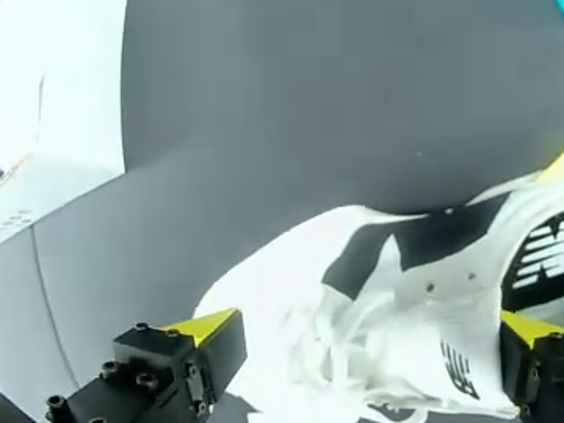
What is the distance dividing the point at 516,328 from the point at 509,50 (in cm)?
21.1

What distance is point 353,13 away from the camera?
214 mm

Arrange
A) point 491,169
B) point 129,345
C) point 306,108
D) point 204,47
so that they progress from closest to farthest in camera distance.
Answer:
point 129,345 → point 491,169 → point 306,108 → point 204,47

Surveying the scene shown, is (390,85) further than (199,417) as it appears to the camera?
Yes

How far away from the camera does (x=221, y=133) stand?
0.795 ft

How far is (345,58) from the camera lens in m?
0.21

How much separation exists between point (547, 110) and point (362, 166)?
14.5 centimetres

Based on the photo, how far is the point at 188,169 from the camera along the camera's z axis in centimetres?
25.1

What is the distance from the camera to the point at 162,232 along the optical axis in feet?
0.85

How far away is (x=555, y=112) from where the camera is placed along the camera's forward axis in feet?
0.56

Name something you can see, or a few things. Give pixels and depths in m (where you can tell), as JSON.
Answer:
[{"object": "white box", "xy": [52, 74]}, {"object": "black insole", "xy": [560, 251], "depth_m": 0.136}, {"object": "dark worktop", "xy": [301, 41], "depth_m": 0.225}, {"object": "white shoe", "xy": [379, 309]}]

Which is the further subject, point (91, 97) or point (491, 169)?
point (91, 97)

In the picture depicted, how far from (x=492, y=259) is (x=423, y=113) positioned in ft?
0.42

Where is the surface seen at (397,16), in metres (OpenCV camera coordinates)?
(0.078, -0.146, 0.204)

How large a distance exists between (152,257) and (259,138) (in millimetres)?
132

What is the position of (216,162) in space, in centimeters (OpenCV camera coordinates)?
(-5.0, -3.6, 24.3)

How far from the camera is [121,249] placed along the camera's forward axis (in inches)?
10.73

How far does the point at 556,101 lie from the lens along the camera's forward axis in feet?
0.55
